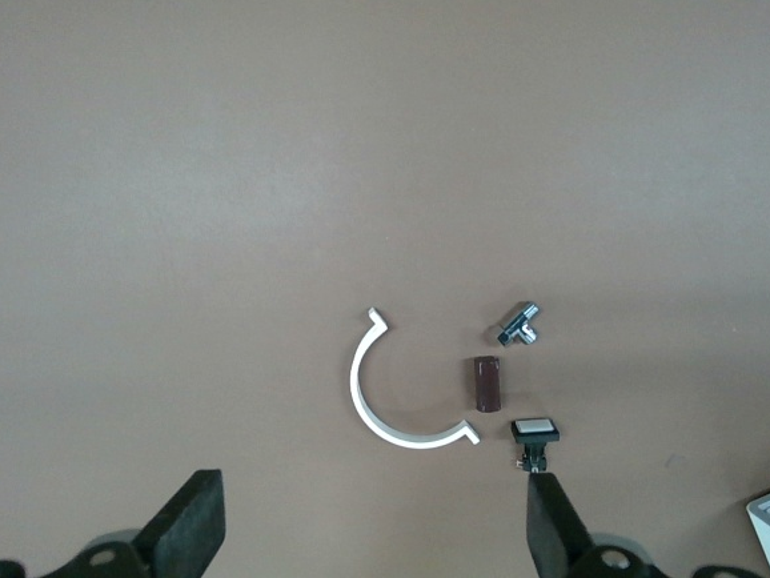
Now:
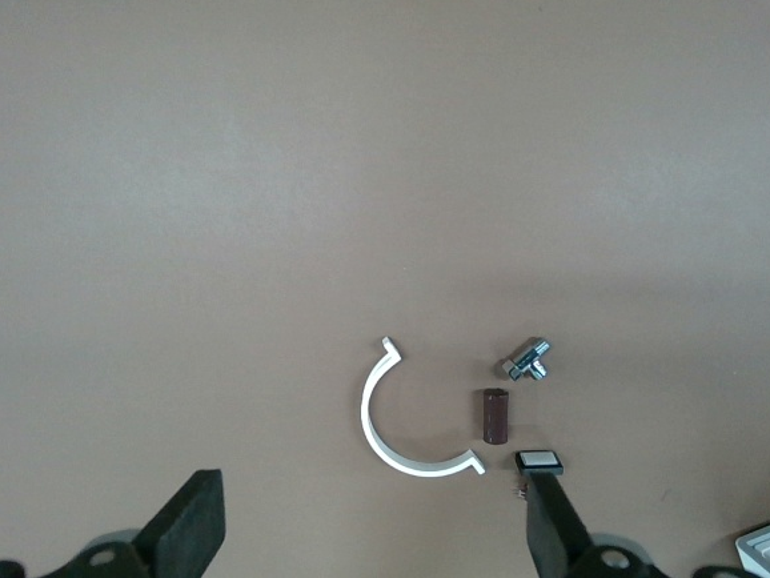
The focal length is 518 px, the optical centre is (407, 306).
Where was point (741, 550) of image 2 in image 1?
[752, 515]
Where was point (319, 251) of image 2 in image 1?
[300, 224]
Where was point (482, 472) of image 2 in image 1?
[477, 441]
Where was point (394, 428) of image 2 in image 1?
[386, 400]
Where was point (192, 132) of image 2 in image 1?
[170, 113]
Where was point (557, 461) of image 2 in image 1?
[553, 428]
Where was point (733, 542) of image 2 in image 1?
[744, 507]
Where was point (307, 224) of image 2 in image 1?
[287, 198]
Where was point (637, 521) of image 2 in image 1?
[641, 488]
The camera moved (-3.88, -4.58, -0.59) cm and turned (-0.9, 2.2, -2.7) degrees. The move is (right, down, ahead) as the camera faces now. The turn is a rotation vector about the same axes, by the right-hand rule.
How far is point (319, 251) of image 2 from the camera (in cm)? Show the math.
In image 1: (300, 224)
Lens distortion: small
Corrected for the turn = (300, 224) rotated by (0.9, -2.2, 2.7) degrees = (283, 209)
Parallax in y = 209 − 251 = -42 px
Pixels from centre = 209 − 306 = -97 px
Depth = (focal length × move down − pixels from centre × move ahead) / parallax = (518 × (-4.58) − (-97) × (-0.59)) / (-42) = (-2372.44 − 57.23) / (-42) = -2429.67 / (-42) = 57.8 cm
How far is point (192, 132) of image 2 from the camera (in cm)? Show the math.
In image 1: (170, 113)
Lens distortion: small
Corrected for the turn = (170, 113) rotated by (0.9, -2.2, 2.7) degrees = (154, 88)
Parallax in y = 88 − 132 = -44 px
Pixels from centre = 88 − 306 = -218 px
Depth = (focal length × move down − pixels from centre × move ahead) / parallax = (518 × (-4.58) − (-218) × (-0.59)) / (-44) = (-2372.44 − 128.62) / (-44) = -2501.06 / (-44) = 56.8 cm
